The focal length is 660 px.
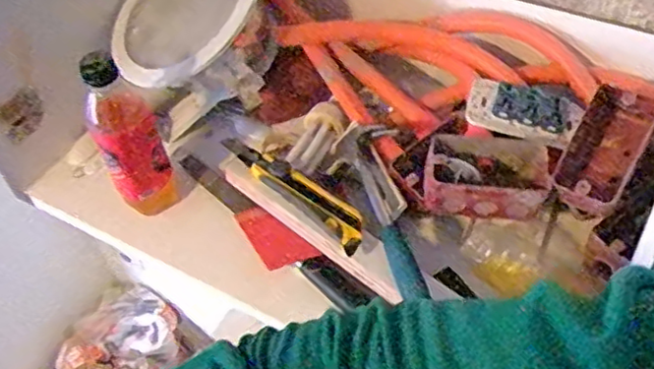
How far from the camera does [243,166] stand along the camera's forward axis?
26.18 inches

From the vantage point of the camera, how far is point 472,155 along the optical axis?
1.944 feet

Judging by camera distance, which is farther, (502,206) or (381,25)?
(381,25)

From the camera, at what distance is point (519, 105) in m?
0.608

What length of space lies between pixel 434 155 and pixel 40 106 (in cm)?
41.2

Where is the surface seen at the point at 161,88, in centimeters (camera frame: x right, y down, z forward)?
(-16.2, -9.5, 65.3)

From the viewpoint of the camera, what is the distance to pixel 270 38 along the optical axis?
684 mm

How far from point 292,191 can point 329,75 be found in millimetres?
161

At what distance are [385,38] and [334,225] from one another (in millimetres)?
234

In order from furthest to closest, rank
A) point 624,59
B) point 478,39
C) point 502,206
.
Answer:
point 478,39, point 624,59, point 502,206

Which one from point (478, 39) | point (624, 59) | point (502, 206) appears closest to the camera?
point (502, 206)

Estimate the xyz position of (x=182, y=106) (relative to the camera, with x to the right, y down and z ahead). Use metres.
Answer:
(-0.160, -0.086, 0.736)

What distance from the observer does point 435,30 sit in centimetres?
71.0

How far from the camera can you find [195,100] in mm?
736

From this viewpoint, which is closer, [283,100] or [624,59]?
[624,59]

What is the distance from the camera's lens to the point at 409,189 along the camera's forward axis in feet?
2.001

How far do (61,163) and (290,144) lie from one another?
261mm

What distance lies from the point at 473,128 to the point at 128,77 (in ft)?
1.080

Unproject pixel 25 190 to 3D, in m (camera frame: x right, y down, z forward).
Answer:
(-0.333, 0.006, 0.734)

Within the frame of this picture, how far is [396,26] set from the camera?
27.77 inches

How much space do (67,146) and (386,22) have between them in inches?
14.85

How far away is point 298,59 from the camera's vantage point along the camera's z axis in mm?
701
